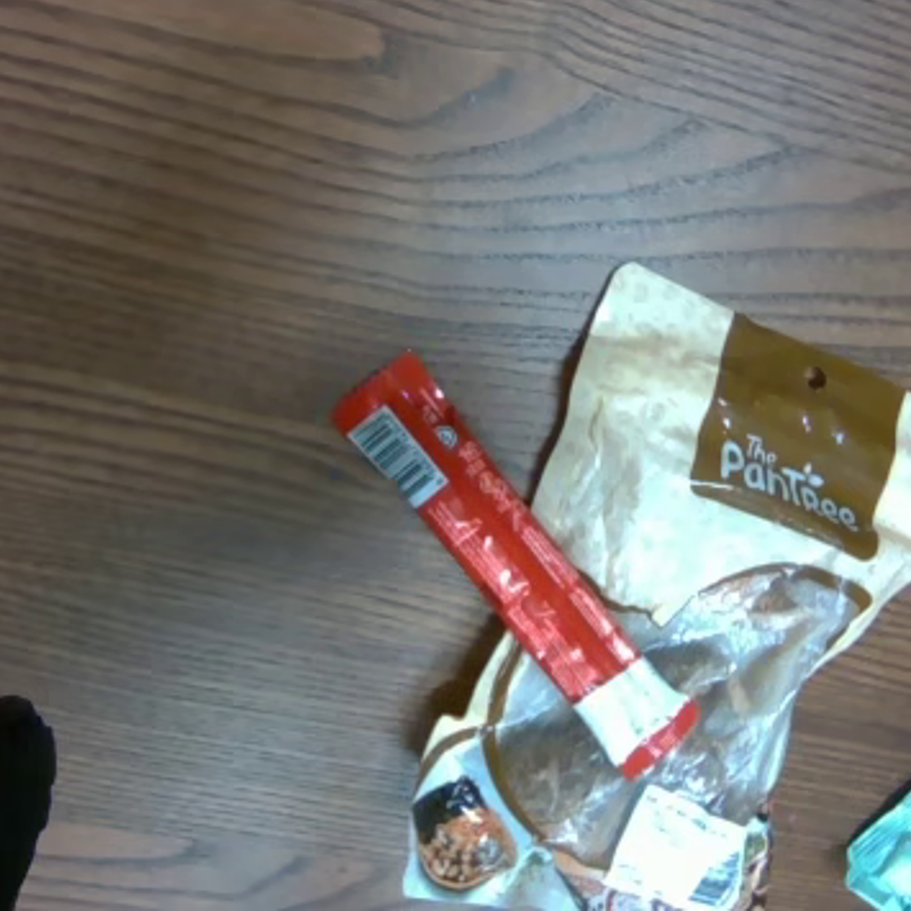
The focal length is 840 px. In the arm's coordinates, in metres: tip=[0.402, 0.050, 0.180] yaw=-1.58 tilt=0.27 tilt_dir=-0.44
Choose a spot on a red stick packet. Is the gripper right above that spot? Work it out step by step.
Red stick packet: at (396, 419)
Spot straight below the gripper: (417, 439)
Offset right in the image ~ -0.007 m
Offset up in the image ~ 0.007 m
Image right, in the arm's axes = (cos(yaw), sin(yaw)) = (cos(-1.58), sin(-1.58)) = (-0.009, -1.000)
Image up, in the arm's axes = (-sin(yaw), cos(yaw)) = (1.000, -0.009)
Move = offset right * image right + offset up * image up = -0.007 * (-0.009, -1.000) + 0.007 * (1.000, -0.009) = (0.007, 0.007) m
Target = tip + move = (0.402, 0.050) + (0.007, 0.007) = (0.409, 0.057) m
Distance to move = sqrt(0.007**2 + 0.007**2) = 0.010 m
Lined up (within 0.02 m)? 0.010 < 0.02, so yes
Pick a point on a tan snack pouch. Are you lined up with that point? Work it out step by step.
Tan snack pouch: at (750, 460)
Spot straight below the gripper: (417, 439)
Offset right in the image ~ 0.106 m
Offset up in the image ~ -0.004 m
Image right, in the arm's axes = (cos(yaw), sin(yaw)) = (cos(-1.58), sin(-1.58)) = (-0.009, -1.000)
Image up, in the arm's axes = (-sin(yaw), cos(yaw)) = (1.000, -0.009)
Move = offset right * image right + offset up * image up = 0.106 * (-0.009, -1.000) + (-0.004) * (1.000, -0.009) = (-0.005, -0.106) m
Target = tip + move = (0.402, 0.050) + (-0.005, -0.106) = (0.397, -0.056) m
Distance to move = sqrt((-0.005)**2 + (-0.106)**2) = 0.106 m
Lined up (within 0.02 m)? 0.106 >= 0.02, so no
